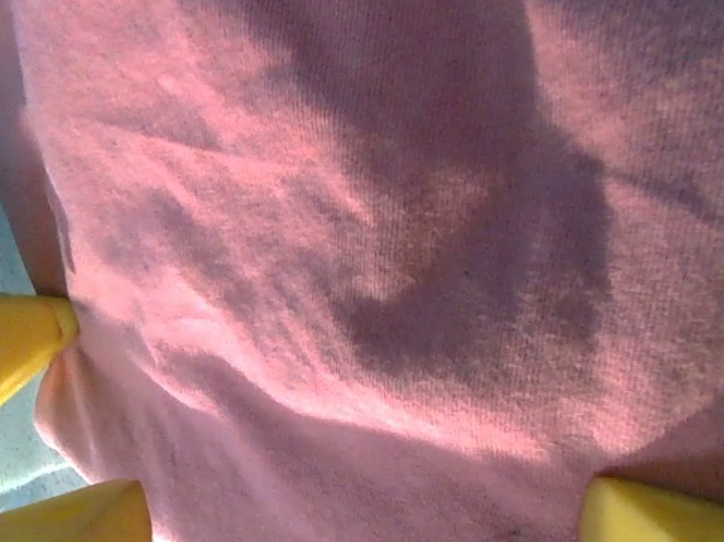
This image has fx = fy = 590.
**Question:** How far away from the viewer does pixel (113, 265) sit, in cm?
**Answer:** 16

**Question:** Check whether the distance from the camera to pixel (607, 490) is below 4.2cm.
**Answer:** Nope.

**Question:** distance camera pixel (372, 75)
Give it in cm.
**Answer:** 10

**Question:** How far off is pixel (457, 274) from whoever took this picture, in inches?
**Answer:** 4

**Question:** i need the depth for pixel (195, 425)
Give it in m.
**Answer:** 0.16

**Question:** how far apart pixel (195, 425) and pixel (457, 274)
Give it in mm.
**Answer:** 100

